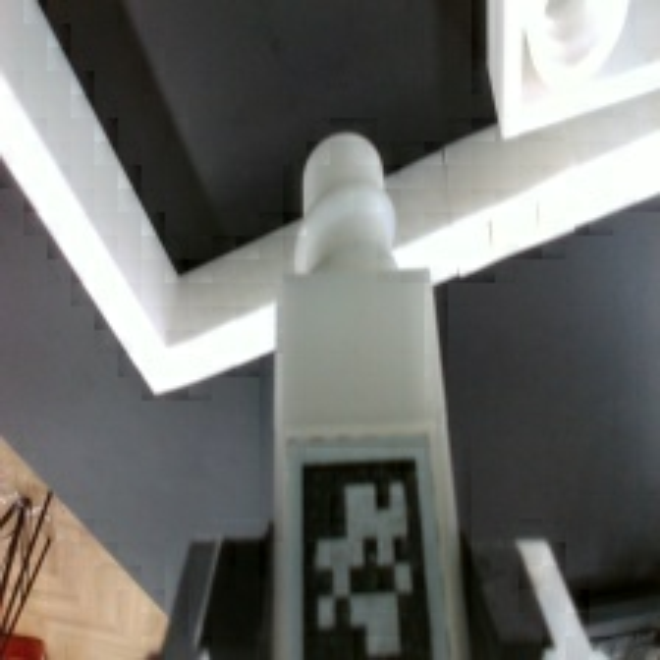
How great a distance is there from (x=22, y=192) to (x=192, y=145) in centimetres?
9.3

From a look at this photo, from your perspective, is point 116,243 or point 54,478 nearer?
point 116,243

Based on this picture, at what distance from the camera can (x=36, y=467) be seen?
0.359 meters

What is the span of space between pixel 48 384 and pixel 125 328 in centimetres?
11.3

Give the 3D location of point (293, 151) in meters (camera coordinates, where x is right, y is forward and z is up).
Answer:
(-0.020, 0.228, 0.048)

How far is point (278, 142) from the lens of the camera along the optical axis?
22.6 cm

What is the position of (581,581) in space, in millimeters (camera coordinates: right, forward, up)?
(239, 452, -140)

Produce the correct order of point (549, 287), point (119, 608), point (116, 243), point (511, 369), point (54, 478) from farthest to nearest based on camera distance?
point (119, 608)
point (54, 478)
point (511, 369)
point (549, 287)
point (116, 243)

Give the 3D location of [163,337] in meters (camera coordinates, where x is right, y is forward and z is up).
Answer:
(-0.092, 0.250, -0.004)

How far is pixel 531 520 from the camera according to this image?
395 mm

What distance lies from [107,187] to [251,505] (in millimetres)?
206

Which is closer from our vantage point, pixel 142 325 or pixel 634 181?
pixel 634 181

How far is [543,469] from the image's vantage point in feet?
1.182

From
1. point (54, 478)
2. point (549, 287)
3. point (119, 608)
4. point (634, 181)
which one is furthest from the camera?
point (119, 608)

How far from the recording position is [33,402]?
0.322 m

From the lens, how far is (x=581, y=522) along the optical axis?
39.8cm

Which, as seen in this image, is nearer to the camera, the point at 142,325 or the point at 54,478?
the point at 142,325

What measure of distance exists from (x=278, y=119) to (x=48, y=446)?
24.8 centimetres

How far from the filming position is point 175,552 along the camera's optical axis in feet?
1.390

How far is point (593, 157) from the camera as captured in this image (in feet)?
0.645

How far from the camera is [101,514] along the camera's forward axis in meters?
0.392

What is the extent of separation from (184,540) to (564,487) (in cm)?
32.0

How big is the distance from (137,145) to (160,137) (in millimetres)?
13
